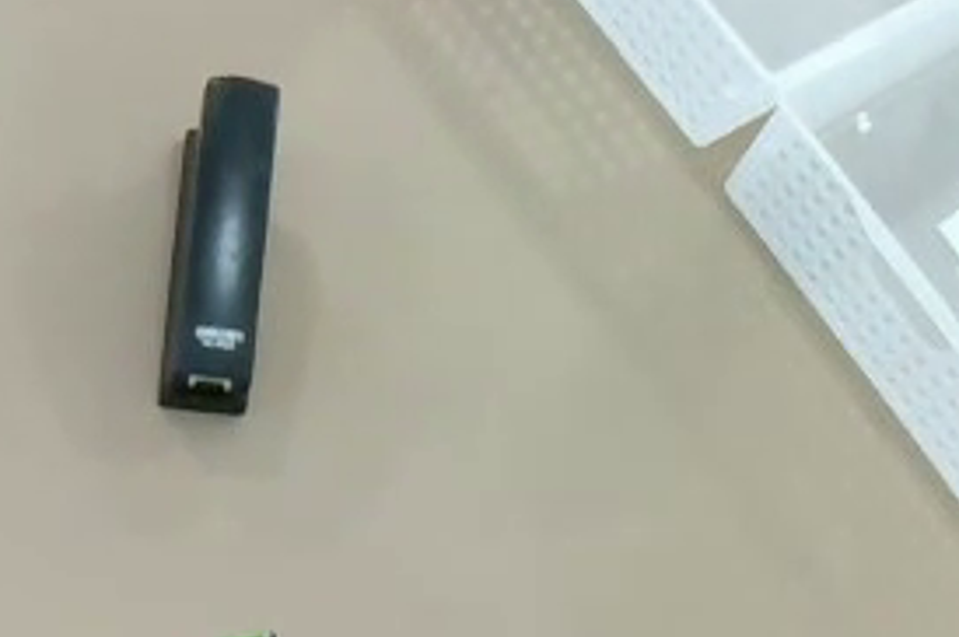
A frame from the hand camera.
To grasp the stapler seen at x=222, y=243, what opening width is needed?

My estimate is 3 cm.

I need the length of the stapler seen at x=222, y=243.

12 cm or so.

